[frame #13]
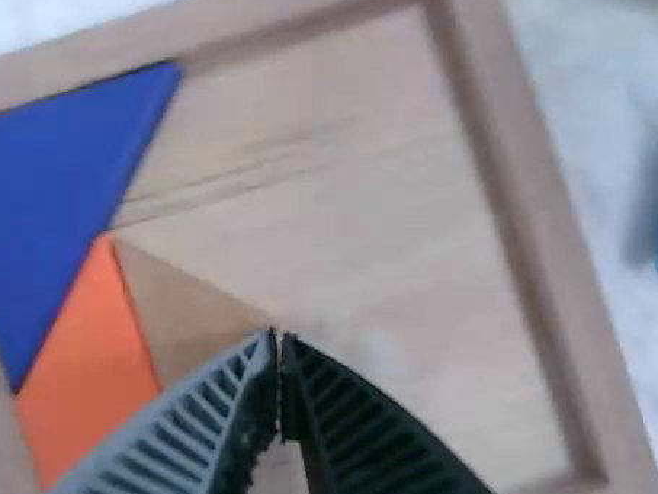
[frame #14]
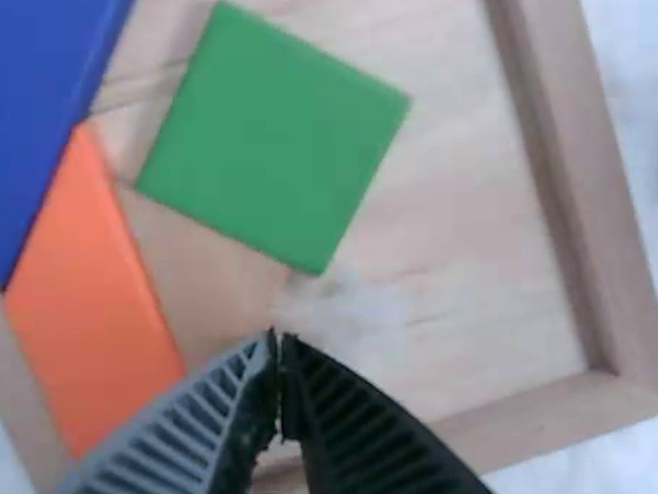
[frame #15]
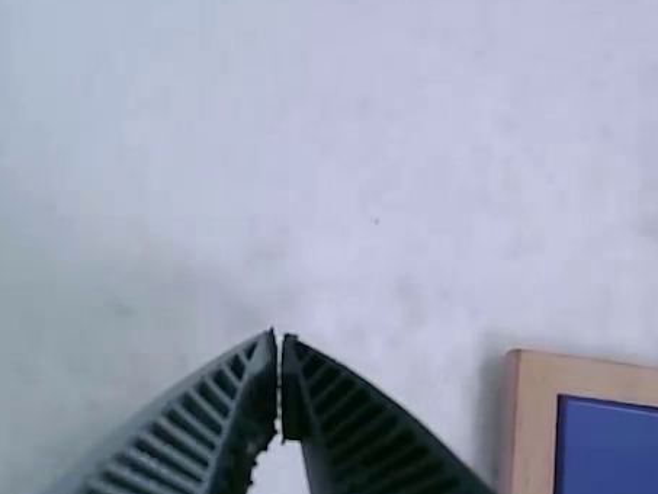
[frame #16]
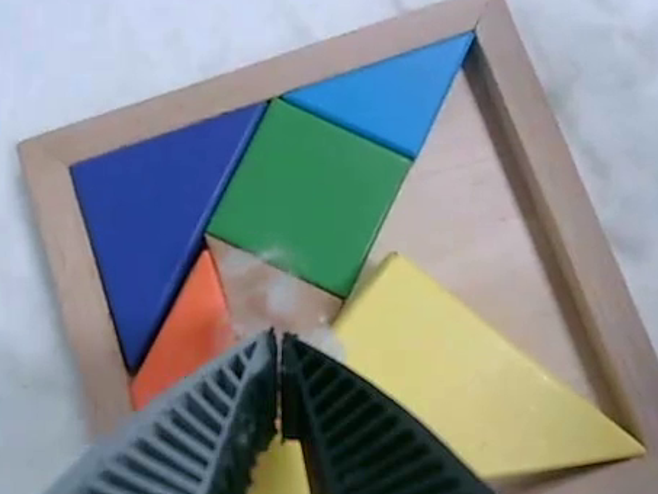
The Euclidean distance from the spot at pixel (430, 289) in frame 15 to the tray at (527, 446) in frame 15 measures 4 centimetres.
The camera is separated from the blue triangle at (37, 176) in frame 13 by 12 centimetres.
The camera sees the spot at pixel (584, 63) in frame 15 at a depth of 18 centimetres.
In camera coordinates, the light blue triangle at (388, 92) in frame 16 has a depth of 14 centimetres.
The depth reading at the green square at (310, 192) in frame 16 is 14 centimetres.
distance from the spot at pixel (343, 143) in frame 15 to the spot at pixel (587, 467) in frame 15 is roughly 9 centimetres
